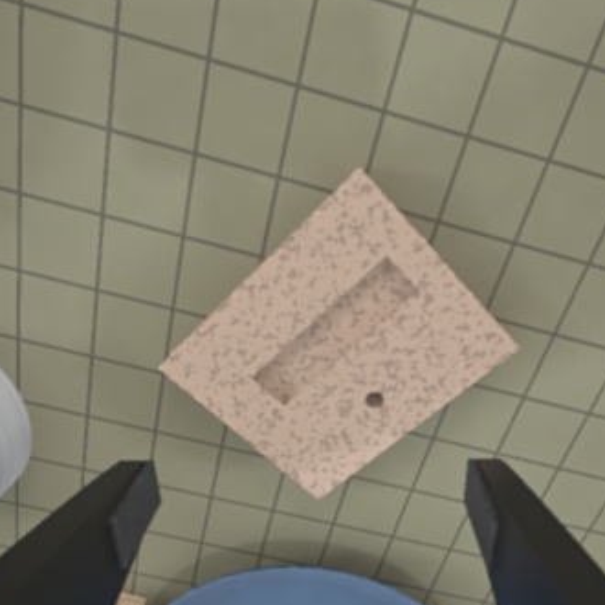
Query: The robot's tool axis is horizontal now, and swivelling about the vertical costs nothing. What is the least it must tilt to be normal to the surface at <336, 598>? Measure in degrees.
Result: 90
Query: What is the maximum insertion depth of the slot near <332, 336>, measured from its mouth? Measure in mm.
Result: 4
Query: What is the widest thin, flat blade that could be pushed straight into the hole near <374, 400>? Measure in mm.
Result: 7
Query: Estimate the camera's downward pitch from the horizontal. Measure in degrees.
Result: 71
